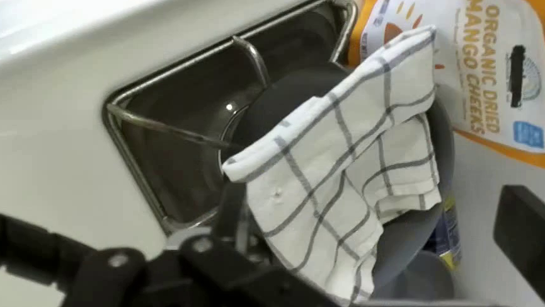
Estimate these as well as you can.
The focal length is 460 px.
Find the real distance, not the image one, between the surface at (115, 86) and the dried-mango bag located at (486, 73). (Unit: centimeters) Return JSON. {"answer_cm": 25.0}
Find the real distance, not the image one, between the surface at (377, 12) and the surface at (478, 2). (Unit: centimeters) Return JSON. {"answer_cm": 8.2}
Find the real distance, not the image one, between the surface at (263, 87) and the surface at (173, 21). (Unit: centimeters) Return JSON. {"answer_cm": 8.5}
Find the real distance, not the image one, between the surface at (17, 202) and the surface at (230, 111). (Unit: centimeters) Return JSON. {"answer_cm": 16.1}
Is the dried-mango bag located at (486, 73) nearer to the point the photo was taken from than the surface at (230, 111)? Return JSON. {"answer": true}
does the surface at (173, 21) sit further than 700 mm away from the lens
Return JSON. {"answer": false}
